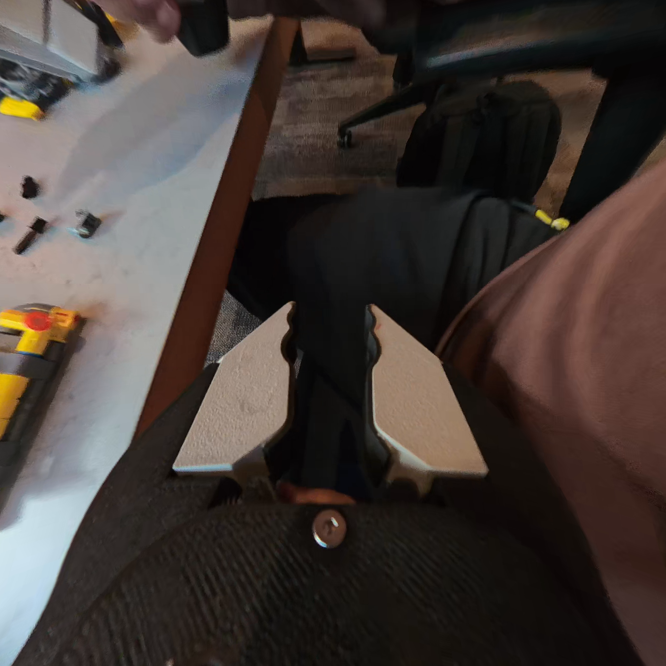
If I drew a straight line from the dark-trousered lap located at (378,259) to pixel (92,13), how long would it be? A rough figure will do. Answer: Roughly 279 mm.
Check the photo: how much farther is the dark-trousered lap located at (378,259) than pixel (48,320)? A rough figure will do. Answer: The dark-trousered lap located at (378,259) is 105 mm farther back.
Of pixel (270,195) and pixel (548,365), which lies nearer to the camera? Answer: Pixel (548,365), I think.
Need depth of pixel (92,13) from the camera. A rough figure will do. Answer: It's 207 mm away.
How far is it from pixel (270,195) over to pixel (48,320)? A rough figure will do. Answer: Approximately 1106 mm.
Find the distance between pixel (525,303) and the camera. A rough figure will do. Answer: Close to 125 mm.
